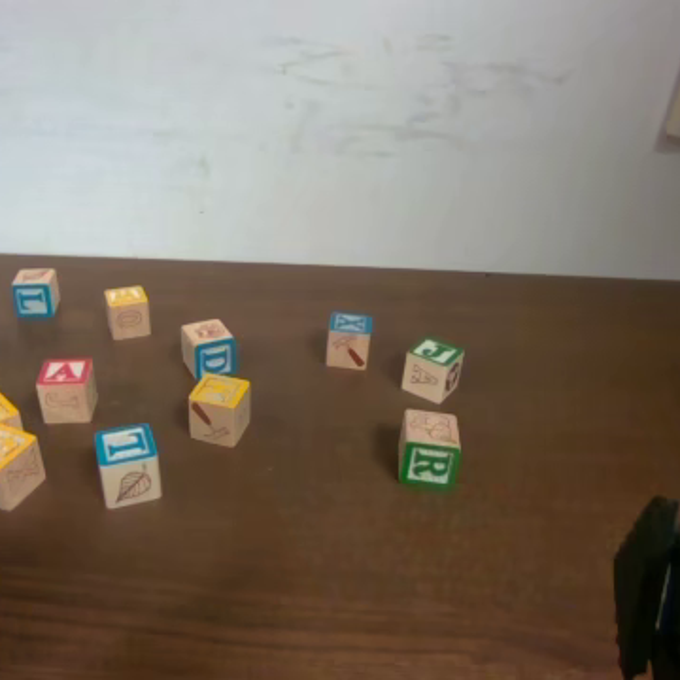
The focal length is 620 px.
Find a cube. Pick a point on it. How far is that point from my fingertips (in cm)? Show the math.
Where the fingertips would meet: at (267, 563), depth ≈ 9.5 cm
Cube: at (125, 444), depth ≈ 32.9 cm
Ahead = object depth - fingertip depth = 32.9 - 9.5 = 23.4 cm
Right of the fingertips ≈ -7.6 cm
Down from the fingertips ≈ 2.2 cm
Straight-line distance = sqrt(ahead^2 + right^2 + down^2) = sqrt(23.4^2 + (-7.6)^2 + 2.2^2) = 24.7 cm
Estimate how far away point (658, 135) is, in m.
0.54
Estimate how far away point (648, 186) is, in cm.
56.6
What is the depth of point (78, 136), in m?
0.57
